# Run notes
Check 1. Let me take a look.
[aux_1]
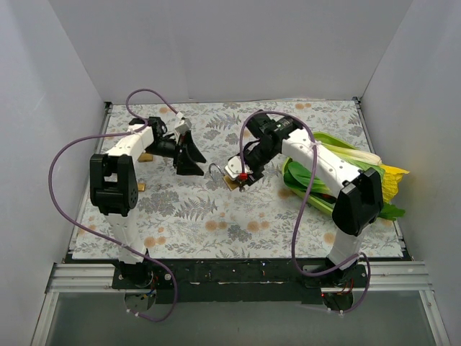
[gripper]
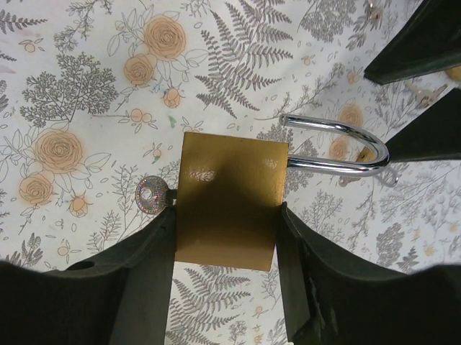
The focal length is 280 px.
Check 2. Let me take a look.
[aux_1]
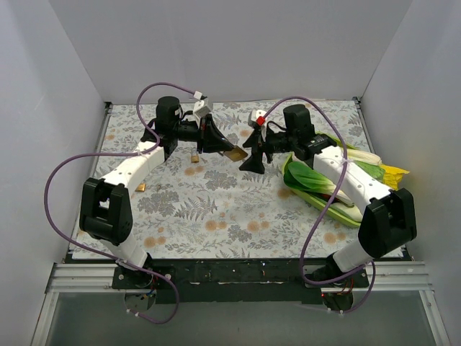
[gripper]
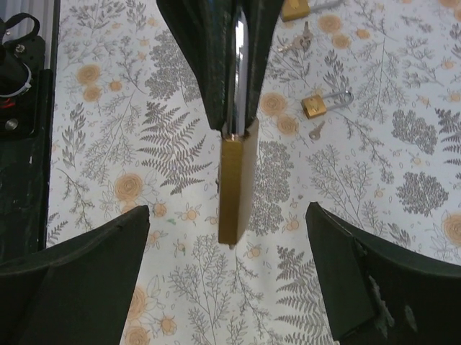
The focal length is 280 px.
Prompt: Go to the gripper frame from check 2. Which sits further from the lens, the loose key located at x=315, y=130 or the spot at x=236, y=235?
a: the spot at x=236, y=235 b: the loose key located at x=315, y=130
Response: b

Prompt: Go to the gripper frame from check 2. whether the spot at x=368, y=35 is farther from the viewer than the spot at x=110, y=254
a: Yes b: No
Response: a

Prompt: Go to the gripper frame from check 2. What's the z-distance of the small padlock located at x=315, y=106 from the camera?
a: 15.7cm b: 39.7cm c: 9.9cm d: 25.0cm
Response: b

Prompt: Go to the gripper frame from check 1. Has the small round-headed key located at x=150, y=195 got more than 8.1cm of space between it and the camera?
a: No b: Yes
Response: b

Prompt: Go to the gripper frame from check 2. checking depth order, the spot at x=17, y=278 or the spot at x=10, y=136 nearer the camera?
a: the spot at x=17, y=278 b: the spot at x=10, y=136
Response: a

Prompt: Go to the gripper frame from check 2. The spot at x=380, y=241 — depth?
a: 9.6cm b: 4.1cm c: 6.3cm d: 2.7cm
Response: a

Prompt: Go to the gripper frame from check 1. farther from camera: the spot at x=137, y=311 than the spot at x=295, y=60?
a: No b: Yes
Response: a

